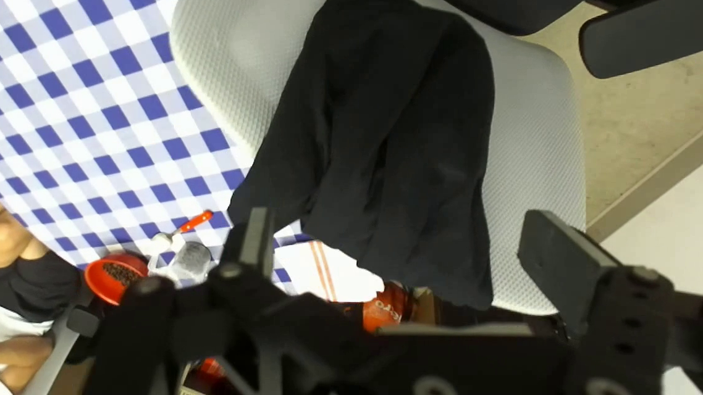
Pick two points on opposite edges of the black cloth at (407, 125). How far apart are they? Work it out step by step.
Physical span ≈ 21.7 cm
Edge pixels: (357, 259), (450, 13)
Span in pixels = √((450 − 357)² + (259 − 13)²) = 263 px
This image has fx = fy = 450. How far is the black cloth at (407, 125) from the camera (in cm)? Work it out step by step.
Depth = focal length × physical span / span in pixels = 450 × 21.7 / 263 = 37.1 cm
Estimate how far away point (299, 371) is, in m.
0.102
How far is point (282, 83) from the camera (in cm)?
37.6
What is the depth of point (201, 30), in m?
0.337
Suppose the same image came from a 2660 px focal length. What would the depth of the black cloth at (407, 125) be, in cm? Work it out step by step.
Depth = focal length × physical span / span in pixels = 2660 × 21.7 / 263 = 219.5 cm
